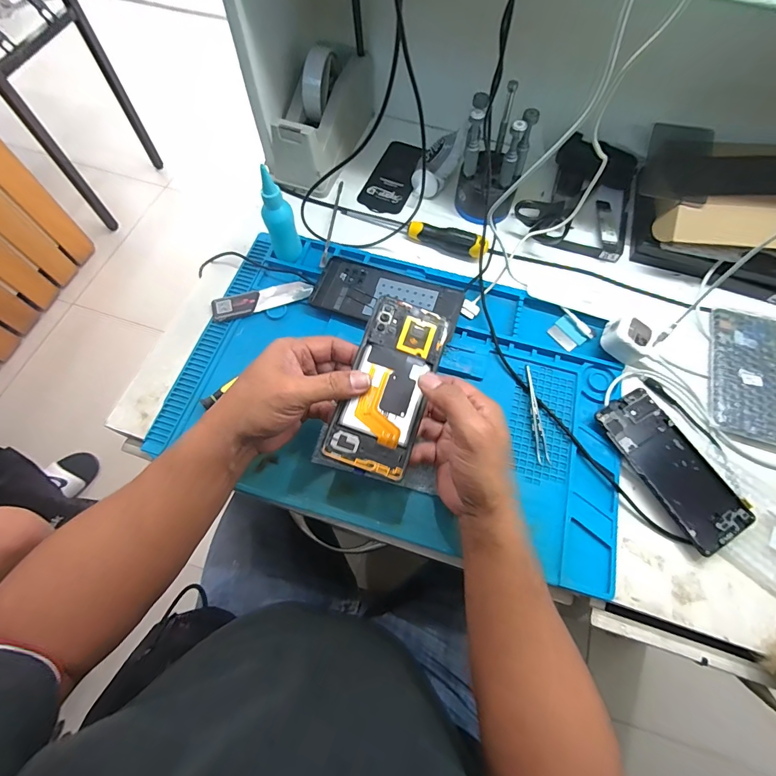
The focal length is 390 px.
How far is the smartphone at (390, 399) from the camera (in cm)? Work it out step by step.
Opposite edges: (416, 306), (357, 470)
Actual size parallel to the image plane ≈ 15.7 cm
Size in the image = √((416 - 357)² + (470 - 306)²) = 174 px
Depth = focal length × actual size / size in the image = 390 × 15.7 / 174 = 35.2 cm
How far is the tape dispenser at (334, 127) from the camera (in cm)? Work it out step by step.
Opposite edges: (356, 53), (287, 186)
Actual size parallel to the image plane ≈ 21.0 cm
Size in the image = √((356 - 287)² + (186 - 53)²) = 150 px
Depth = focal length × actual size / size in the image = 390 × 21.0 / 150 = 54.6 cm
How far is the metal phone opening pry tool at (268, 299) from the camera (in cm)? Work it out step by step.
Opposite edges: (212, 311), (313, 288)
Actual size parallel to the image plane ≈ 12.7 cm
Size in the image = √((313 - 212)² + (311 - 288)²) = 104 px
Depth = focal length × actual size / size in the image = 390 × 12.7 / 104 = 47.6 cm
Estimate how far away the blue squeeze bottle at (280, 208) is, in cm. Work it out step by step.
Opposite edges: (261, 164), (294, 262)
Actual size parallel to the image plane ≈ 11.9 cm
Size in the image = √((294 - 261)² + (262 - 164)²) = 103 px
Depth = focal length × actual size / size in the image = 390 × 11.9 / 103 = 45.1 cm
